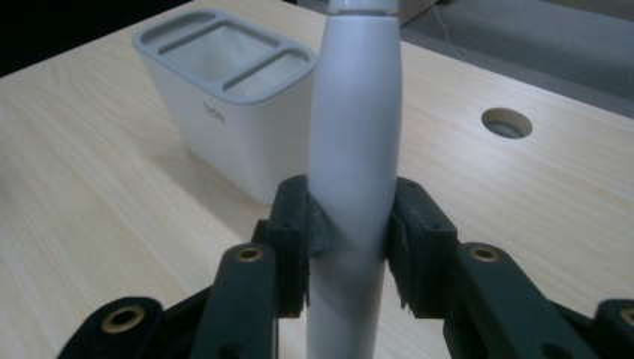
Operator: What's the camera depth reading for the spot at pixel (x=289, y=84) (millimetres)? Digits only.
Robot: 199
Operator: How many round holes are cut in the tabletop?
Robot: One round hole.
Operator: What is the distance between the spot at pixel (x=289, y=84) and the smooth white electric toothbrush at (x=356, y=141), measured point to point (millimetres)? Digits only.
Robot: 130
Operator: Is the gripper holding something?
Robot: Yes, it is.
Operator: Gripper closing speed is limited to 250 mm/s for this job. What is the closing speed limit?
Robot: The closing speed limit is 250 mm/s.
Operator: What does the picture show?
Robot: A black gripper holds a smooth white cylindrical object upright above a wood-grain tabletop, with a pale divided container behind it.
